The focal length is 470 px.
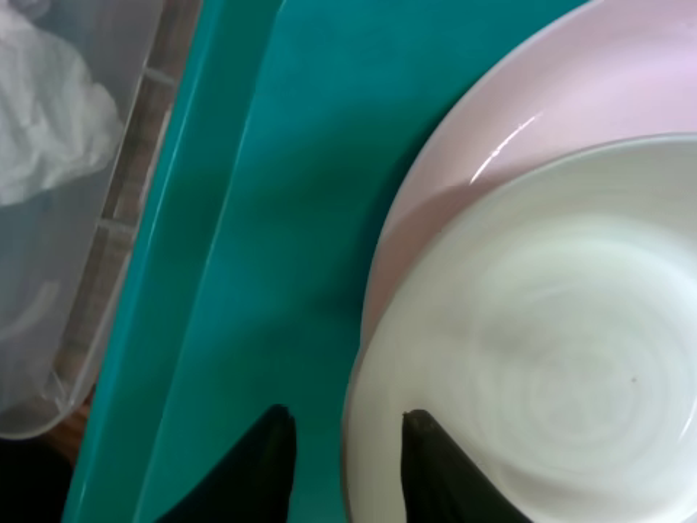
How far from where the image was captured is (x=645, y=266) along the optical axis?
0.117 metres

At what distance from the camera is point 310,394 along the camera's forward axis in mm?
143

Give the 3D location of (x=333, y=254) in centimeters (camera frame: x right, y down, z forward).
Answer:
(-0.4, -0.2, 14.0)

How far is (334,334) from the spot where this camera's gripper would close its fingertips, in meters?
0.047

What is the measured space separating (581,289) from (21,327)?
0.535ft

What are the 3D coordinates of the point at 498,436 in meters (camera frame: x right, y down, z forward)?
(0.040, 0.047, 0.125)

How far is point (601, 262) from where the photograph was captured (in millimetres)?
117

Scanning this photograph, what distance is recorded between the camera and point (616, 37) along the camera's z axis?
0.114 m

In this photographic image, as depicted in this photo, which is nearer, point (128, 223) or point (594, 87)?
point (594, 87)

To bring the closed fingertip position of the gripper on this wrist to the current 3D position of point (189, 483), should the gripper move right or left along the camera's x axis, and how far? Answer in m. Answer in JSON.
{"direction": "left", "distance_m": 0.049}

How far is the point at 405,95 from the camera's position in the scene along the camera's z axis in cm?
13.6

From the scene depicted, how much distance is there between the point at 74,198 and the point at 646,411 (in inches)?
6.59

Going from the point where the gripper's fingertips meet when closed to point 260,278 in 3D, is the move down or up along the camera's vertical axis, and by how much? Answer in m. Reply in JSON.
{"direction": "up", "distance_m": 0.029}

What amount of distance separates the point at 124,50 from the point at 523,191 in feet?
0.379

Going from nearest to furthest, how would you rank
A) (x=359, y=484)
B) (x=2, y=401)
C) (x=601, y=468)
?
1. (x=359, y=484)
2. (x=601, y=468)
3. (x=2, y=401)

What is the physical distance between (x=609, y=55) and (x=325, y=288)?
95 millimetres

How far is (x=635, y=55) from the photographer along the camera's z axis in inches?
4.54

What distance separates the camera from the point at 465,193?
0.399 ft

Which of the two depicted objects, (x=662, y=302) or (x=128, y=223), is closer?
(x=662, y=302)

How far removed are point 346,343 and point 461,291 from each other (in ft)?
0.134

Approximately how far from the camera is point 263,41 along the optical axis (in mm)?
138

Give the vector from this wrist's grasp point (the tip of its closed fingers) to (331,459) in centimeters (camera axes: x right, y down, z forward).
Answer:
(-0.4, 2.6, 4.8)

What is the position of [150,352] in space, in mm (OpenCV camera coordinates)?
(-59, 27, 140)

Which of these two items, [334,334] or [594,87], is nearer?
[594,87]

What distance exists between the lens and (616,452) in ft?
0.407

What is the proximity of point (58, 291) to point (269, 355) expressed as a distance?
0.068 m

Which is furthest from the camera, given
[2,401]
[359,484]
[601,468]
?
[2,401]
